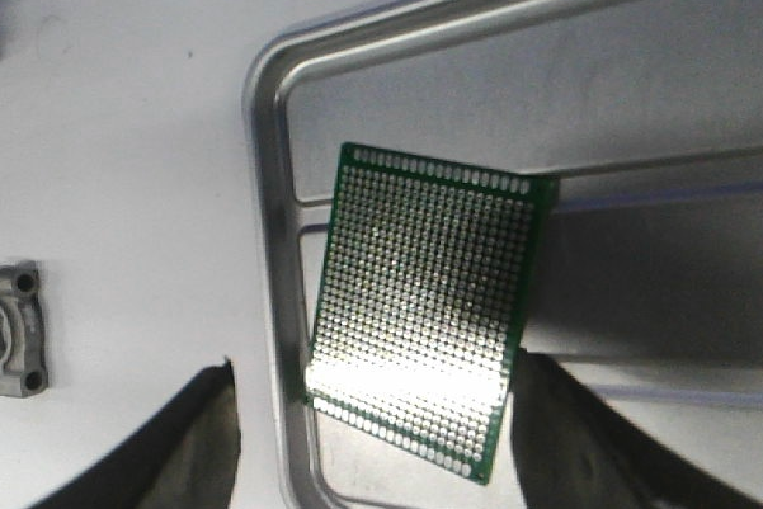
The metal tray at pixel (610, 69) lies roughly 3.5 inches from the fingertips.
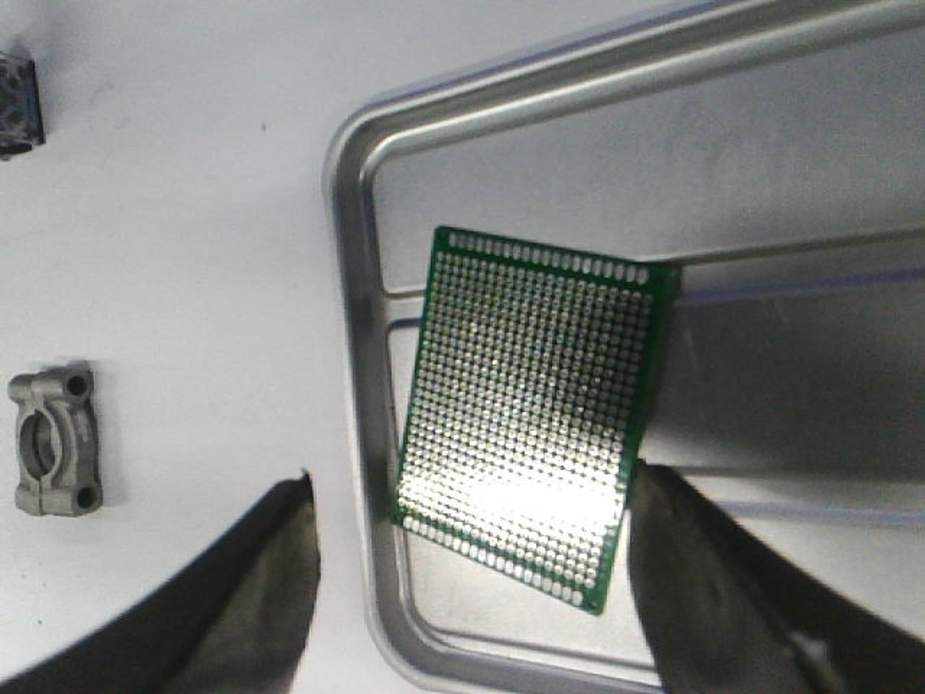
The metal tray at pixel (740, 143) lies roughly 3.5 inches from the fingertips.
